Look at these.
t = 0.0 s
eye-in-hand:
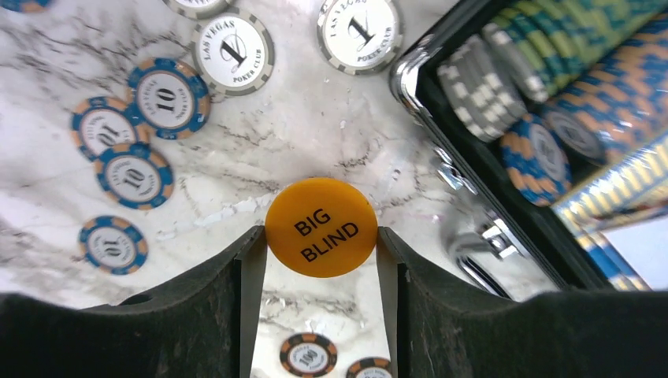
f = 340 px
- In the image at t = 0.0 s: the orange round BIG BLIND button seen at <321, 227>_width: 1.9 inches
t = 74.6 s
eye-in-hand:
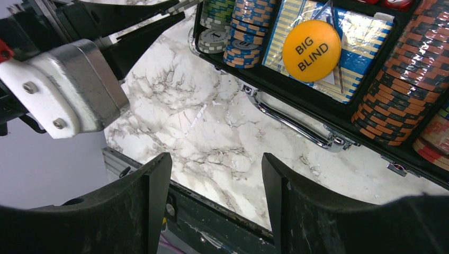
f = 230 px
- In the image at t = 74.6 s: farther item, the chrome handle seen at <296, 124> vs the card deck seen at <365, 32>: The chrome handle
